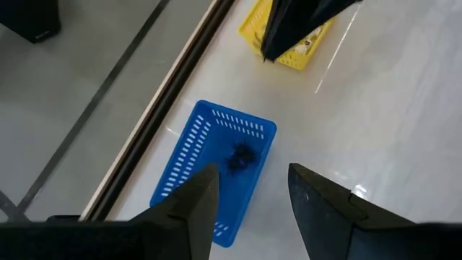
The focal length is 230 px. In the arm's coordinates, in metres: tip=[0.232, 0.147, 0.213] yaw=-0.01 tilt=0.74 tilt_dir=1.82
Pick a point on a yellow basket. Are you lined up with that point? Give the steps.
Yellow basket: pixel (296, 58)
Spot straight below the gripper: (279, 203)
Gap right in the image ~ 0.039 m
Gap up in the image ~ 0.190 m
Image right, in the arm's axes = (cos(yaw), sin(yaw)) = (cos(-0.01), sin(-0.01)) = (1.000, -0.010)
Image up, in the arm's axes = (-sin(yaw), cos(yaw)) = (0.010, 1.000)
Move = gap right * image right + gap up * image up = 0.039 * (1.000, -0.010) + 0.190 * (0.010, 1.000) = (0.041, 0.190) m
Goal = tip + move = (0.232, 0.147) + (0.041, 0.190) = (0.273, 0.337) m
Length of the move = sqrt(0.041**2 + 0.190**2) = 0.194 m
Lined up (within 0.02 m)? 0.194 >= 0.02, so no
